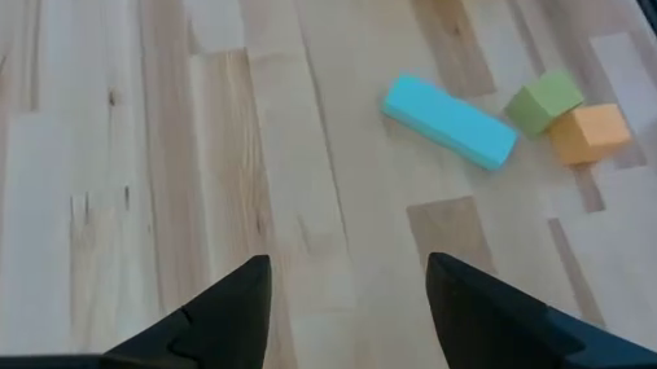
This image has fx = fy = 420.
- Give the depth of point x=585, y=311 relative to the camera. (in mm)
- 262 mm
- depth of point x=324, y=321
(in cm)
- 25.0 cm
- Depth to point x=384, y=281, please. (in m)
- 0.262 m
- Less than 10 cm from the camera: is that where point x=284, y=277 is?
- No
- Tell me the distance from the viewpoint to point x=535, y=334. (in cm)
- 6.4 cm
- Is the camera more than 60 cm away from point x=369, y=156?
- No
